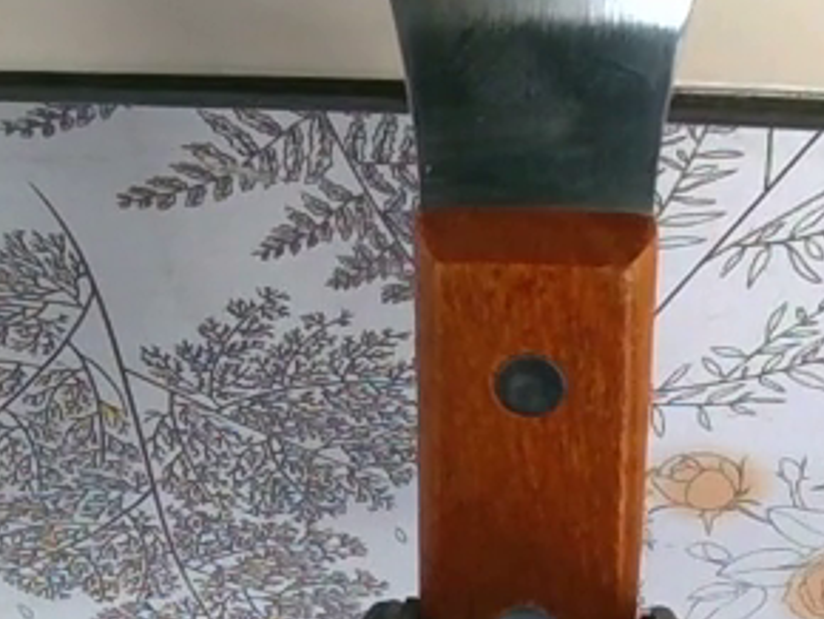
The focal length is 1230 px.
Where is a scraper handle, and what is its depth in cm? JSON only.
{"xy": [538, 279], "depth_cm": 11.2}
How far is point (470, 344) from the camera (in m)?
0.116
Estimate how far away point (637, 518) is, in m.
0.126
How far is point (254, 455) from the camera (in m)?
0.225
